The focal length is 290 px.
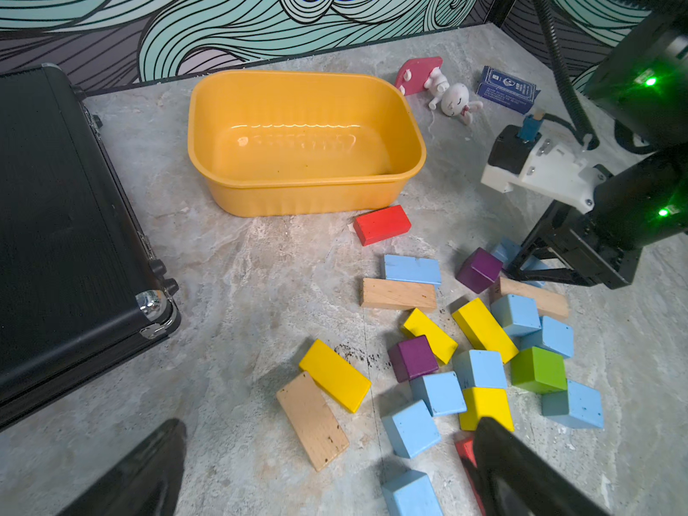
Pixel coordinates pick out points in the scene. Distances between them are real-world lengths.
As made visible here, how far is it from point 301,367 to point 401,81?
416mm

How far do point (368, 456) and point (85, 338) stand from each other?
22.3cm

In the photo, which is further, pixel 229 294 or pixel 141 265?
pixel 229 294

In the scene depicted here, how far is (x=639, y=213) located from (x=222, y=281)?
1.129 ft

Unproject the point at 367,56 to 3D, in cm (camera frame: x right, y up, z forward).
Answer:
(3.8, 33.1, 51.7)

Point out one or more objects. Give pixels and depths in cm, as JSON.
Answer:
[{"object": "blue brick", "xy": [412, 269], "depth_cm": 30.9}, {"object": "wooden brick", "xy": [312, 419], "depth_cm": 21.3}, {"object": "white figurine", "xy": [453, 100], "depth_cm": 44.5}]

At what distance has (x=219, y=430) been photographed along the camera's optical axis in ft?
0.735

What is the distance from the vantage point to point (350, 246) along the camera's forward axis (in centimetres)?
32.7

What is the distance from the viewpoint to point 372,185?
0.298 meters

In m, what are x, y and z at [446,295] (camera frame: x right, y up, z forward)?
(0.110, -0.038, 0.320)

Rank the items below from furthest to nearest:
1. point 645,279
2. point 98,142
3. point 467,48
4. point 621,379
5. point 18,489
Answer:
1. point 467,48
2. point 645,279
3. point 621,379
4. point 98,142
5. point 18,489

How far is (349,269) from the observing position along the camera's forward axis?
1.028ft

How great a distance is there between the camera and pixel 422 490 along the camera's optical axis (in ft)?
0.675

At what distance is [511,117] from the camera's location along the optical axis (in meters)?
0.502

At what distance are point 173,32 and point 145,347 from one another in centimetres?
41.3

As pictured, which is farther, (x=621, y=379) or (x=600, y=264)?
(x=621, y=379)

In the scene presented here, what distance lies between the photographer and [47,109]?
0.846 feet

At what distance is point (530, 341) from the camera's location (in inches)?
11.56
